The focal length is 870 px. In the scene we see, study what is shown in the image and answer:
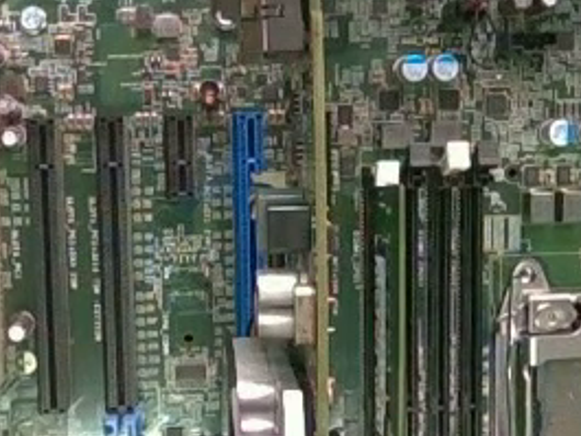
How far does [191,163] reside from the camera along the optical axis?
26.1 centimetres

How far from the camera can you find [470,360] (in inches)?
10.93

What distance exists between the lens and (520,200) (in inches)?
10.89

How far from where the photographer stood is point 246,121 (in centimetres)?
25.7

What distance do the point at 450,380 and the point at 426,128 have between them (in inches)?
3.15

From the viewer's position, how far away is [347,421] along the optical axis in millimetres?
276

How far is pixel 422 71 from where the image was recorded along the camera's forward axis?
0.861ft

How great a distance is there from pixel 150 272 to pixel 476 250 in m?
0.101

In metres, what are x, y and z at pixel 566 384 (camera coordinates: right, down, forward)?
(0.088, 0.053, 0.282)

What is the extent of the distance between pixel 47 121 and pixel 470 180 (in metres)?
0.128

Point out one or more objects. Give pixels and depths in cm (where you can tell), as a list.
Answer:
- gpu [277,336]
- green motherboard [121,115]: 26.0 cm

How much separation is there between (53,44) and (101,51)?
15mm

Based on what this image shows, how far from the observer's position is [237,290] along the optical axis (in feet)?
0.877

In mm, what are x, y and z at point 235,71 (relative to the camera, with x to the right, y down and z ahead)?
(-17, -45, 263)

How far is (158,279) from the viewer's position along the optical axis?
26.6 cm
